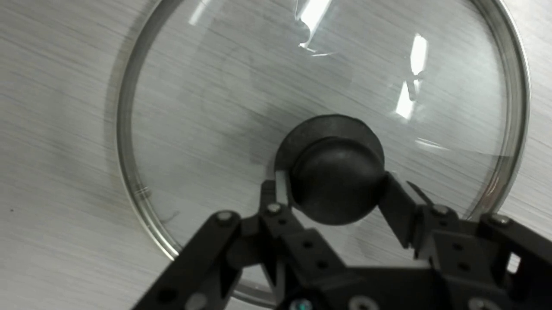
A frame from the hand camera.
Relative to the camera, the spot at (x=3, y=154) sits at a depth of 7.5 inches.
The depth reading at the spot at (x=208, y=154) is 7.7 inches.
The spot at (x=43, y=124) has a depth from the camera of 7.2 inches.
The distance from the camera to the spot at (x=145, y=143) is 7.5 inches.
